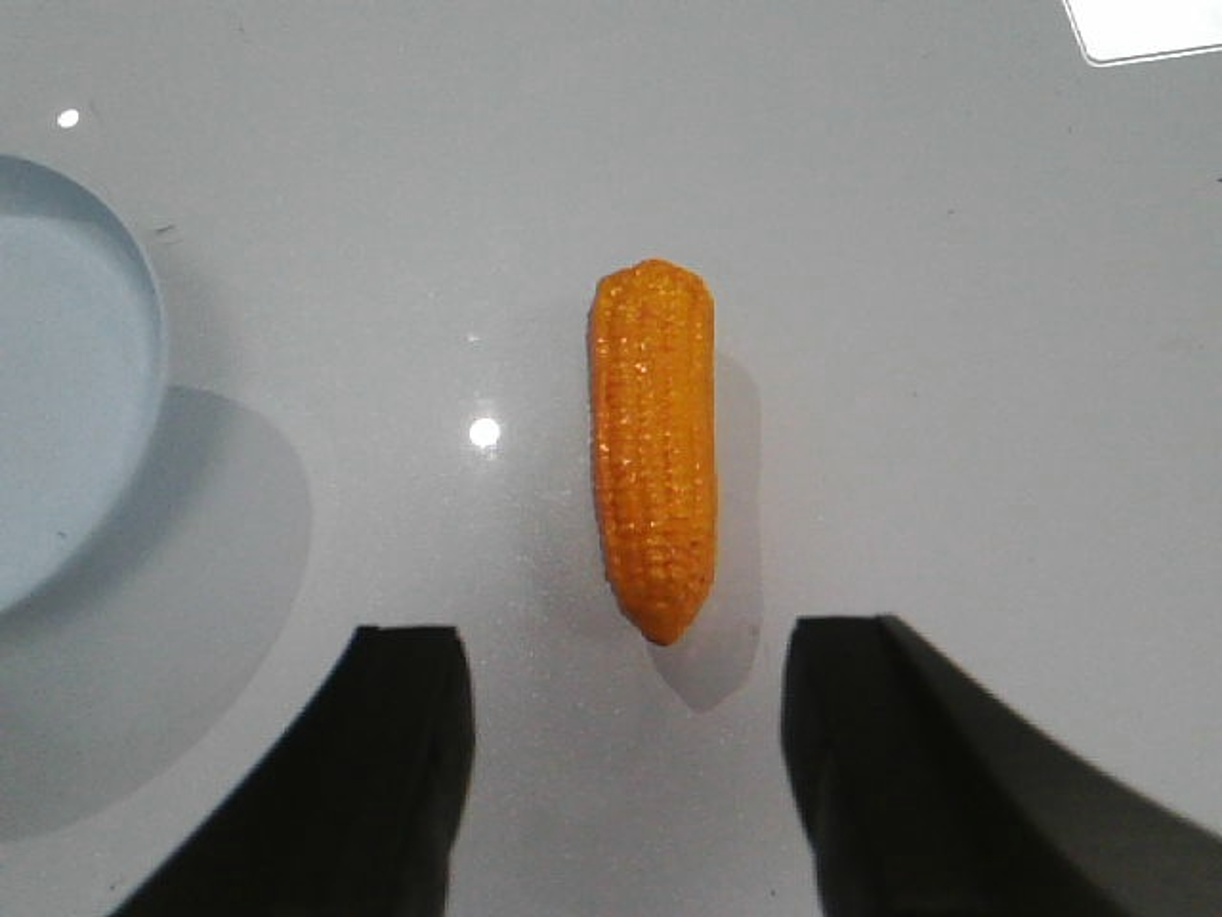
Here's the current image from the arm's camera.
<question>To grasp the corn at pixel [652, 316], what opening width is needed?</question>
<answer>approx. 4.0 cm</answer>
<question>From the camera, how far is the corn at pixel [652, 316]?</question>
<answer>approx. 32.3 cm</answer>
